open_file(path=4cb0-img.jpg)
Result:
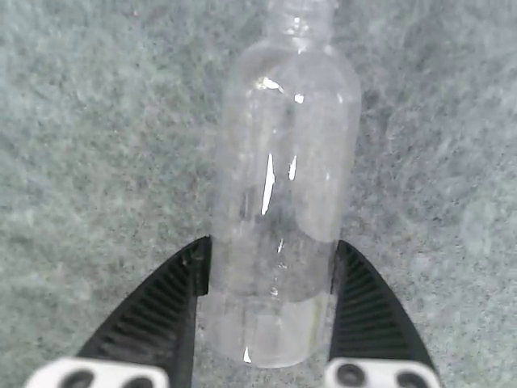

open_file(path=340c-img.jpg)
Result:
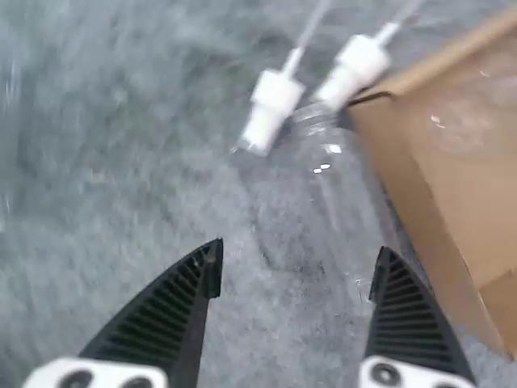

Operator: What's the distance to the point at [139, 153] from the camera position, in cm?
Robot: 19.9 cm
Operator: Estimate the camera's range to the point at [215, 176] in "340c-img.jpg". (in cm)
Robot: 20.5 cm
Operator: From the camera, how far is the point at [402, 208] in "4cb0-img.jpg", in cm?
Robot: 14.5 cm
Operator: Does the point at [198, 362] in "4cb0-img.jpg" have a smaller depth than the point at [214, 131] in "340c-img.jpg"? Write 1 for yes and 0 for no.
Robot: 1
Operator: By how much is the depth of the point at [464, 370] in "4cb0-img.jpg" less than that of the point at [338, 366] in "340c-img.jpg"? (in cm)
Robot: 4.7 cm
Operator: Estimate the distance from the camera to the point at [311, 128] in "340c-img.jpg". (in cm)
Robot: 21.0 cm
